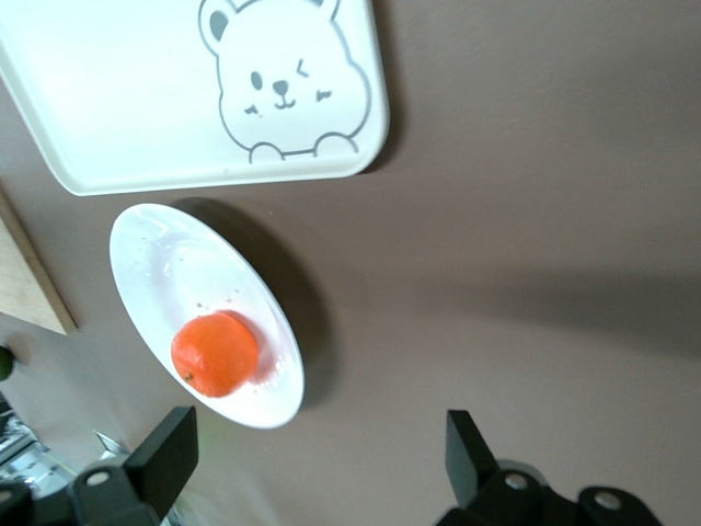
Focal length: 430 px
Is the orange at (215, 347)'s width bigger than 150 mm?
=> No
